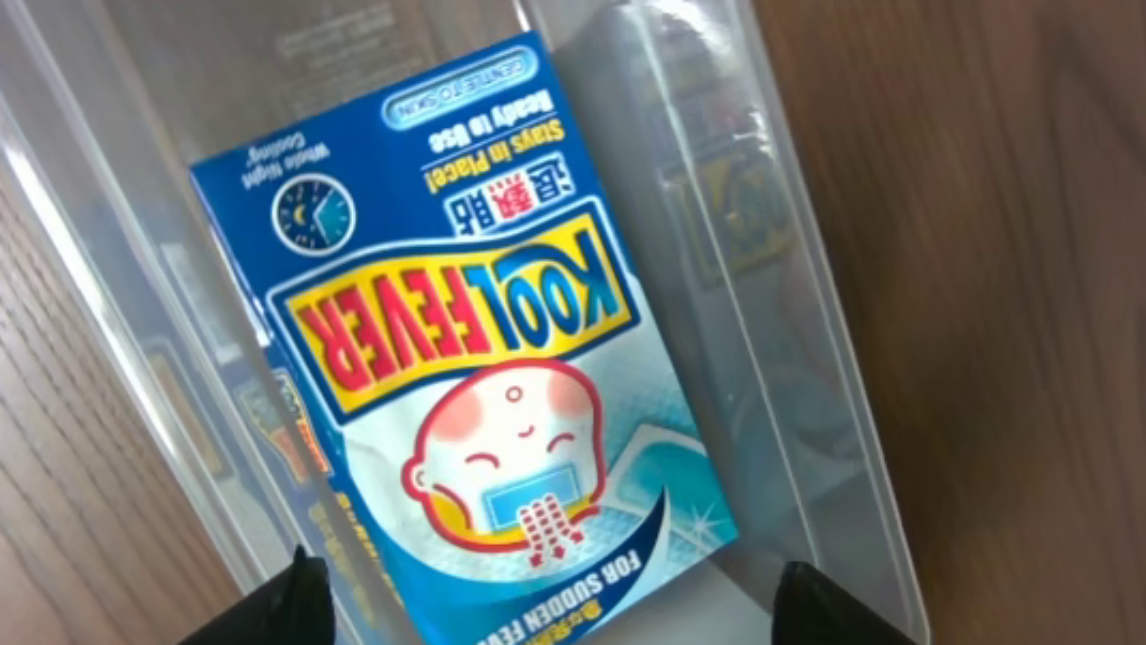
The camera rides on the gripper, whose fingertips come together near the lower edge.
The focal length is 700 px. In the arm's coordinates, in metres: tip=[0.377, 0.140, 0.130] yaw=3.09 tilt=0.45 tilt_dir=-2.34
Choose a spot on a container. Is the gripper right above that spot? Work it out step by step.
Container: at (123, 73)
Spot straight below the gripper: (438, 451)
Error right in the picture: about -0.083 m
Error up in the picture: about 0.106 m
Picture right, in the arm's axes = (cos(yaw), sin(yaw)) = (cos(3.09), sin(3.09)) = (-0.999, 0.052)
Picture up, in the arm's axes = (-sin(yaw), cos(yaw)) = (-0.052, -0.999)
Move = error right * picture right + error up * picture up = -0.083 * (-0.999, 0.052) + 0.106 * (-0.052, -0.999) = (0.077, -0.110) m
Target = tip + move = (0.377, 0.140) + (0.077, -0.110) = (0.454, 0.030) m
Length of the move = sqrt(0.077^2 + (-0.110)^2) = 0.134 m
Lined up (within 0.02 m)? 0.134 >= 0.02, so no
